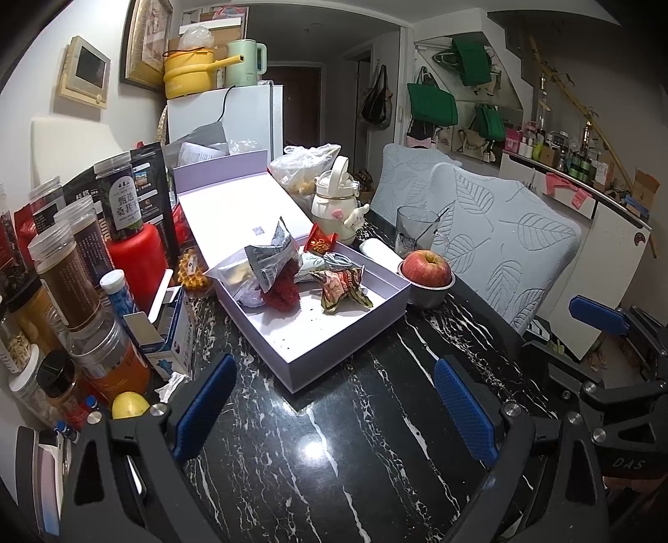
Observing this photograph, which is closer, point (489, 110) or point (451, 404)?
point (451, 404)

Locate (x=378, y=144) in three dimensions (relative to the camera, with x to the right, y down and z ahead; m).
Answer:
(0.445, -1.335, 2.193)

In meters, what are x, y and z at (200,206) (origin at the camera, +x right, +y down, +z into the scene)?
(-0.257, -0.149, 0.437)

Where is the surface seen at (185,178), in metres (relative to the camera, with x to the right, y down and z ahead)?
(-0.302, -0.212, 0.431)

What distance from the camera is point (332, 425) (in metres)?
0.246

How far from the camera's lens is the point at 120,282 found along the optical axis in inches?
8.30

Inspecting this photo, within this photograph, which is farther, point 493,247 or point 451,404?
point 493,247

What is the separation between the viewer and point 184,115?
757 millimetres

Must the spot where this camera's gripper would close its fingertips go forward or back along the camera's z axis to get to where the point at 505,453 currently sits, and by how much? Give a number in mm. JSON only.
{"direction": "back", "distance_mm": 84}

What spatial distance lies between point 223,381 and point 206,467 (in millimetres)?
194

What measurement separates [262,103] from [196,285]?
896mm

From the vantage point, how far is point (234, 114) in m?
0.844

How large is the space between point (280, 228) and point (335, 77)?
144.54 inches

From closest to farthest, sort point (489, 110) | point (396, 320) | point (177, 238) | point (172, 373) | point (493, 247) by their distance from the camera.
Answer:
1. point (172, 373)
2. point (396, 320)
3. point (177, 238)
4. point (493, 247)
5. point (489, 110)

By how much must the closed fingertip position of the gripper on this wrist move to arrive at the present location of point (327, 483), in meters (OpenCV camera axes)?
(-0.004, 0.158, 0.061)

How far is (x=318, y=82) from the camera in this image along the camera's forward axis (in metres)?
2.999

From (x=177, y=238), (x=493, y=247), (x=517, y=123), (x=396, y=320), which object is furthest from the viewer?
(x=517, y=123)

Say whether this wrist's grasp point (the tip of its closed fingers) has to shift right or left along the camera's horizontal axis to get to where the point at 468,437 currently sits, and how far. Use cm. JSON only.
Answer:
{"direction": "right", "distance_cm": 5.0}

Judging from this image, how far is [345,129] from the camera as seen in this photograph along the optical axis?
2.986m

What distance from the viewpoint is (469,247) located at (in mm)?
561

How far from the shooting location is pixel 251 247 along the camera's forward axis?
12.76 inches

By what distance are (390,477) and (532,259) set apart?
49.1 centimetres

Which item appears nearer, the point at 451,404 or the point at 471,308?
the point at 451,404

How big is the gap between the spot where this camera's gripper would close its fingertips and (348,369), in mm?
194

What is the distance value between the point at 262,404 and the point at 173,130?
3.591ft

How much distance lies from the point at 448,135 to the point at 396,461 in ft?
7.960

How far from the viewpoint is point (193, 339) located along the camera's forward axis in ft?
1.087
